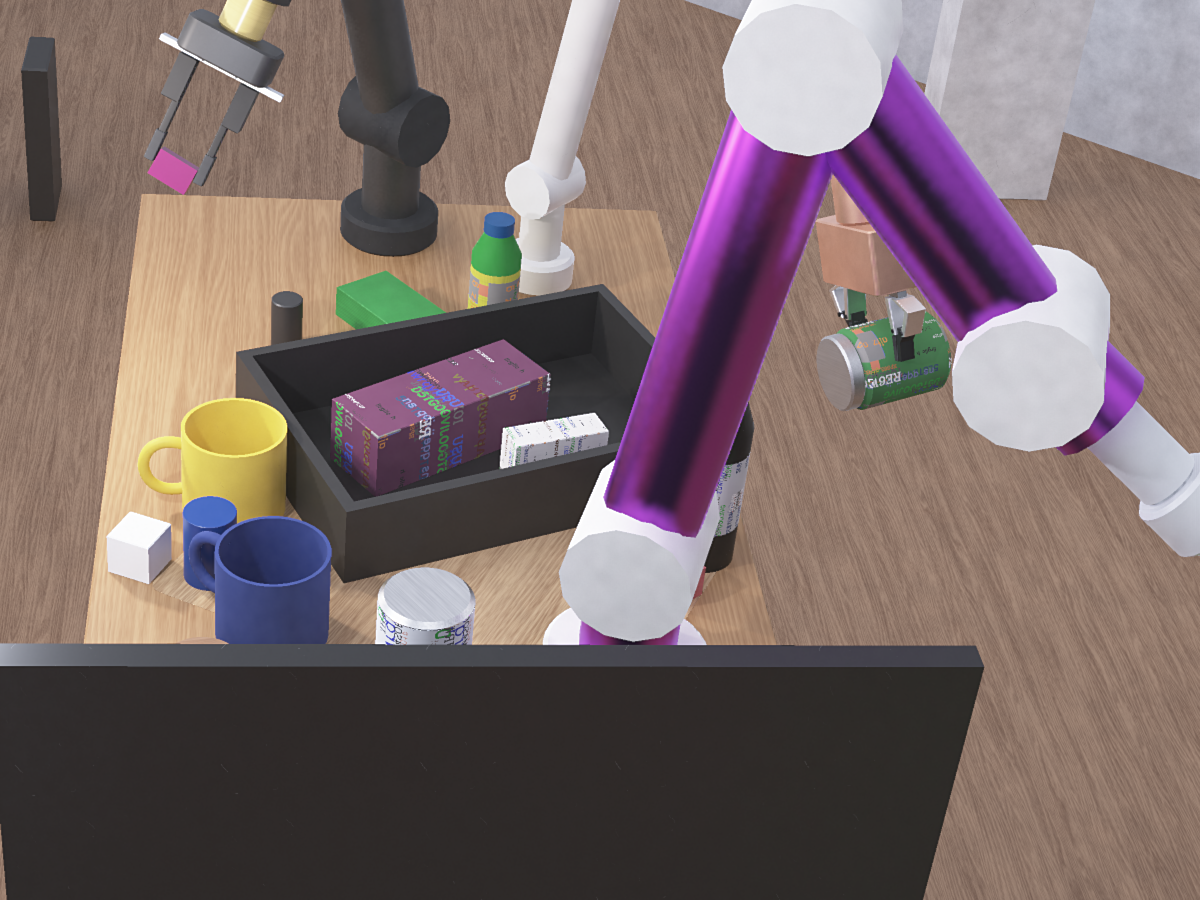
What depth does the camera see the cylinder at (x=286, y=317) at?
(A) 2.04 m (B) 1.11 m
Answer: A
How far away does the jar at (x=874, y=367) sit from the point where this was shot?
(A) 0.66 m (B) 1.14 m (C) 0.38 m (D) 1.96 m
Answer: D
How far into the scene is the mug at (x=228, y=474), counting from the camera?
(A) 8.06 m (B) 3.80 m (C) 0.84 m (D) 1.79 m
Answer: D
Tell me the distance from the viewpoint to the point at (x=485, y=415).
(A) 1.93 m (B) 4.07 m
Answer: A
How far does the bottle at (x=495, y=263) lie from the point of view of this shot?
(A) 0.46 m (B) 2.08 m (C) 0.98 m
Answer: B
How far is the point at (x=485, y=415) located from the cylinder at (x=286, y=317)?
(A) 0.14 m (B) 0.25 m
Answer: B
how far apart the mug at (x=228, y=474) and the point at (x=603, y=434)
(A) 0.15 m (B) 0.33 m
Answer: B
